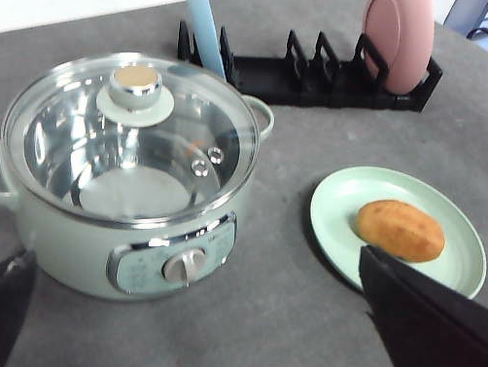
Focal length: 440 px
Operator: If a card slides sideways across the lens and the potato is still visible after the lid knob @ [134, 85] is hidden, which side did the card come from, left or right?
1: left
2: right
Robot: 1
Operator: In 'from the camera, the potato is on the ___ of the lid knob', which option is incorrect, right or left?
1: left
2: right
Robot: 1
